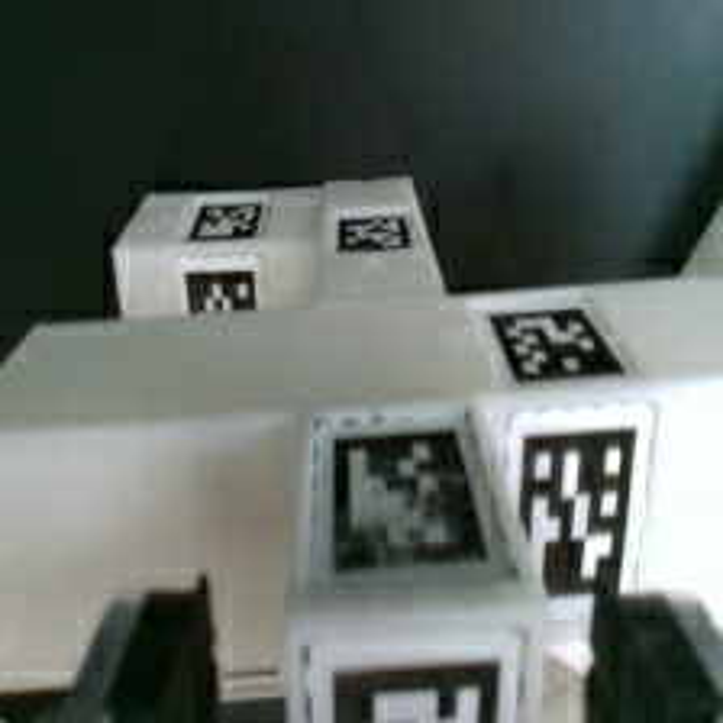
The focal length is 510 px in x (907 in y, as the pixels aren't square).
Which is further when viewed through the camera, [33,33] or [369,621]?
[33,33]

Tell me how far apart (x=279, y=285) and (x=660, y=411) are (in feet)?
0.30

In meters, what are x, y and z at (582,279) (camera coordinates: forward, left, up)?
(0.186, -0.078, 0.016)

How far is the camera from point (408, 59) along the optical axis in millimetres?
167

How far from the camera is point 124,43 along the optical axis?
0.535ft

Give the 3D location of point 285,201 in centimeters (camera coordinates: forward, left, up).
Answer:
(15.8, 2.5, 2.7)

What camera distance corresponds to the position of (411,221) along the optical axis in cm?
14.3

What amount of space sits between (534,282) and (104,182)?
150 millimetres

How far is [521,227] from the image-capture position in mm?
181

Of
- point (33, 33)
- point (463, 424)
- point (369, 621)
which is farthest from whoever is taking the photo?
point (33, 33)

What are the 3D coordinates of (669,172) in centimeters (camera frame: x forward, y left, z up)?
(17.9, -10.6, 3.6)

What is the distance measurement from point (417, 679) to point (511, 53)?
0.14 meters

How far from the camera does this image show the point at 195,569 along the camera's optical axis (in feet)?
0.29

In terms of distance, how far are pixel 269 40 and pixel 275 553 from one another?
109 mm

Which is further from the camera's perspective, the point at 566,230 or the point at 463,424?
the point at 566,230

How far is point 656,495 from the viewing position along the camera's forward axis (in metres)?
0.10

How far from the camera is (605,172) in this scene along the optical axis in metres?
0.18

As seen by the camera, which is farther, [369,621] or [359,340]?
[359,340]

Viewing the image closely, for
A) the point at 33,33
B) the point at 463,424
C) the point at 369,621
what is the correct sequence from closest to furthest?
the point at 369,621 < the point at 463,424 < the point at 33,33

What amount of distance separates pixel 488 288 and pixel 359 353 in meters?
0.10

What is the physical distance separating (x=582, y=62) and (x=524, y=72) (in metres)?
0.02

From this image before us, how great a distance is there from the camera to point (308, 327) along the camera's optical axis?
0.10 metres

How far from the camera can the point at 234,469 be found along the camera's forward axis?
0.279 feet
